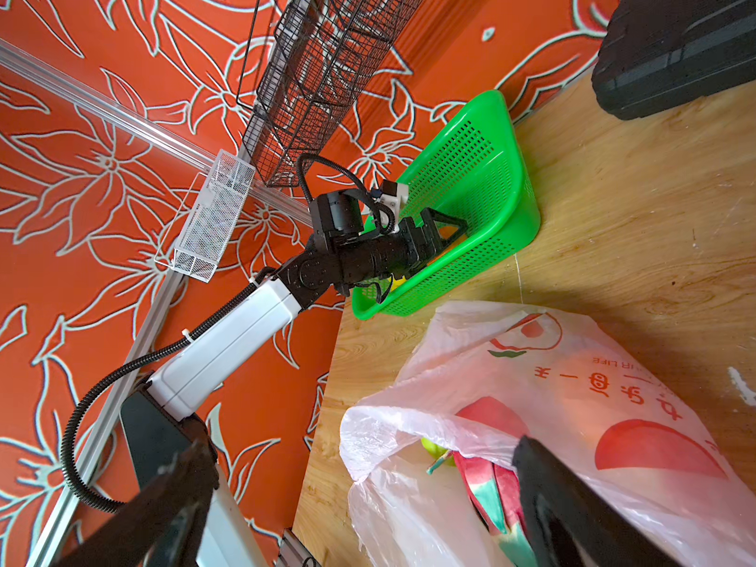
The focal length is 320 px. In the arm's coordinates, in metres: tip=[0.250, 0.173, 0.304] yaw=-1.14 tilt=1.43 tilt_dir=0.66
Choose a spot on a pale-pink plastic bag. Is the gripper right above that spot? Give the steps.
Pale-pink plastic bag: pixel (610, 373)
Spot straight below the gripper: (651, 527)
Offset right in the image ≈ 0.007 m (as if seen from straight overhead; perspective puts the point's pixel left of the landing spot)
Offset up in the image ≈ 0.092 m
Image right, in the arm's axes = (cos(yaw), sin(yaw)) = (cos(-1.14), sin(-1.14)) = (0.418, -0.909)
Image up, in the arm's axes = (-sin(yaw), cos(yaw)) = (0.909, 0.418)
Move = offset right · image right + offset up · image up = 0.007 · (0.418, -0.909) + 0.092 · (0.909, 0.418) = (0.087, 0.032) m
Target = tip + move = (0.250, 0.173) + (0.087, 0.032) = (0.337, 0.205) m
Distance to move = √(0.087² + 0.032²) = 0.093 m
Lined up (within 0.02 m)? 0.093 ≥ 0.02, so no
